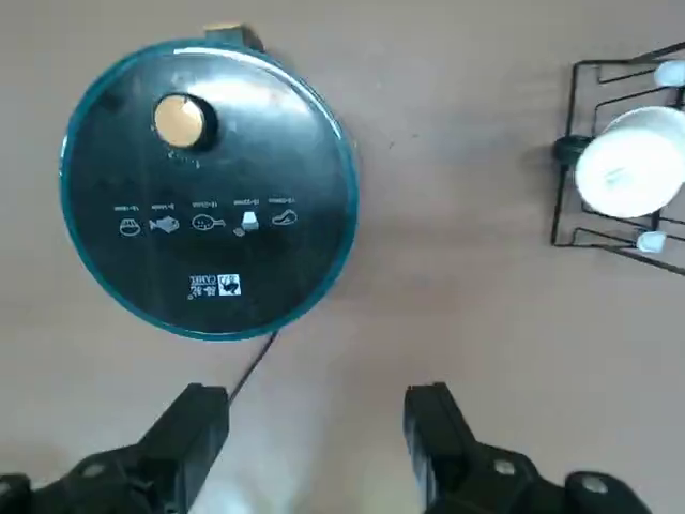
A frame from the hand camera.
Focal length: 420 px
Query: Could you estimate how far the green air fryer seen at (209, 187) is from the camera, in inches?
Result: 11.1 inches
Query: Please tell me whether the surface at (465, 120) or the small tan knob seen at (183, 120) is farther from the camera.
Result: The surface at (465, 120)
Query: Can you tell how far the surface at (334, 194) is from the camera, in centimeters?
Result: 28.5 centimeters
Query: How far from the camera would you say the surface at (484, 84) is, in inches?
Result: 19.8 inches
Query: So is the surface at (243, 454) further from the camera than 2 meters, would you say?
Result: Nope
